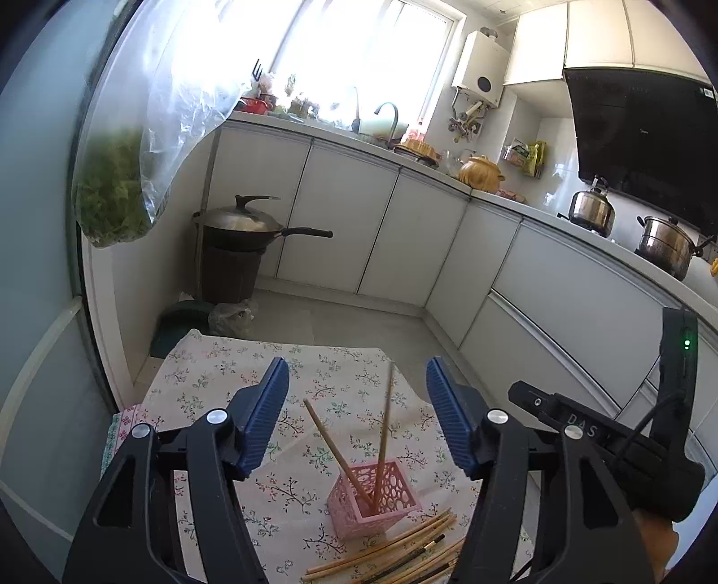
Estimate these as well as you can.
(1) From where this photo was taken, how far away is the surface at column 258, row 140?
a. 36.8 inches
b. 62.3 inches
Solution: a
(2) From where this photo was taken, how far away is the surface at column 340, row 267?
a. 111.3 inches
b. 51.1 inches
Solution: b
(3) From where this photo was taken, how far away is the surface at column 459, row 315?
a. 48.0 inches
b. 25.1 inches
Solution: a
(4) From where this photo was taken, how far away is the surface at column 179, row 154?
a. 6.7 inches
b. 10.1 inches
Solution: a
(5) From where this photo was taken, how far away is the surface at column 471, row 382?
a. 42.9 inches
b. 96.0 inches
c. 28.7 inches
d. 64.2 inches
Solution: a
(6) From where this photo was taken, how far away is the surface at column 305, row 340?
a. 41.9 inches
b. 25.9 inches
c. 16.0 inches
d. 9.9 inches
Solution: a
